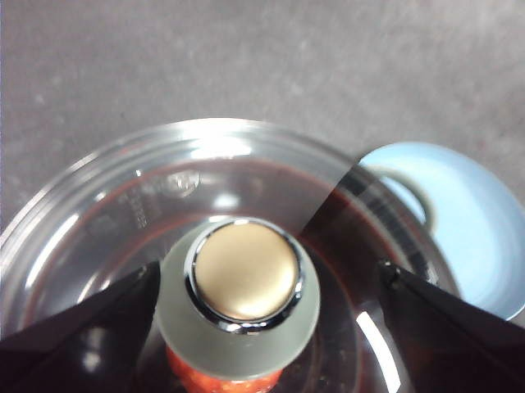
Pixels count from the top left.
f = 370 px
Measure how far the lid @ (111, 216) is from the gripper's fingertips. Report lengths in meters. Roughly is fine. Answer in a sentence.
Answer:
Distance from the claw tips to the lid @ (111, 216) is estimated at 0.14 meters.
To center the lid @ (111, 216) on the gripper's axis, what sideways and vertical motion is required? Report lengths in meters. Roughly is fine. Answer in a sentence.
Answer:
The in-plane displacement from the gripper axis to the lid @ (111, 216) amounts to 0.10 meters left and 0.02 meters down.
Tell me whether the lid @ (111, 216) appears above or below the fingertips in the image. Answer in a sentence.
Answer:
In the image, the lid @ (111, 216) is above the fingertips.
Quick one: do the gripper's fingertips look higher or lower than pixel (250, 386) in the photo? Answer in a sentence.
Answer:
The gripper's fingertips are higher in the photo.
